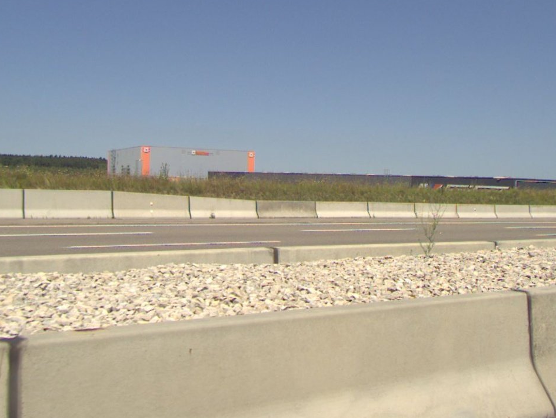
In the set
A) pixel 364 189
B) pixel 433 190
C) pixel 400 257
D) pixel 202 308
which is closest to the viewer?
pixel 202 308

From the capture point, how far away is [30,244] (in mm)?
12431

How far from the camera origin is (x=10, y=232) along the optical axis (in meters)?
15.0

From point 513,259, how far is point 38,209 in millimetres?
19280

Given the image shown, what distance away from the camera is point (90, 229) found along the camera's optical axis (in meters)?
17.2

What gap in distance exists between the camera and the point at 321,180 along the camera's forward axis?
113 feet

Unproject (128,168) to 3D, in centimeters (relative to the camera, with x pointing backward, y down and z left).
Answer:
(-2905, -197, 766)

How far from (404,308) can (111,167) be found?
25342 millimetres

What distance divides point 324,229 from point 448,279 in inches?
611

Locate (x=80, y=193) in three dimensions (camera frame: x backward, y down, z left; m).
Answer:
(-22.80, -0.62, 7.97)

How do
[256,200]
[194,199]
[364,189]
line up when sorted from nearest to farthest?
1. [194,199]
2. [256,200]
3. [364,189]

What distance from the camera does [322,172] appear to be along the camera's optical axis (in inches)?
1357

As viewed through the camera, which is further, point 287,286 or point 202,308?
point 287,286

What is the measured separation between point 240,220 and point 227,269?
19.8 m

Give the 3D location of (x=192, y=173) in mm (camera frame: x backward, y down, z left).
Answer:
(-30110, -1800, 4542)

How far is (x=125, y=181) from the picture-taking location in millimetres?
27145

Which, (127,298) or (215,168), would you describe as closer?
(127,298)

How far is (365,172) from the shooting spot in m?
36.2

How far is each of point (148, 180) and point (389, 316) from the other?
25.4m

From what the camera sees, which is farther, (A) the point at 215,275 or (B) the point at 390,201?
(B) the point at 390,201

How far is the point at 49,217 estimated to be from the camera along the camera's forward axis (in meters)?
21.0

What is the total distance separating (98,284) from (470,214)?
112 feet

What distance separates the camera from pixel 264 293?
159 inches
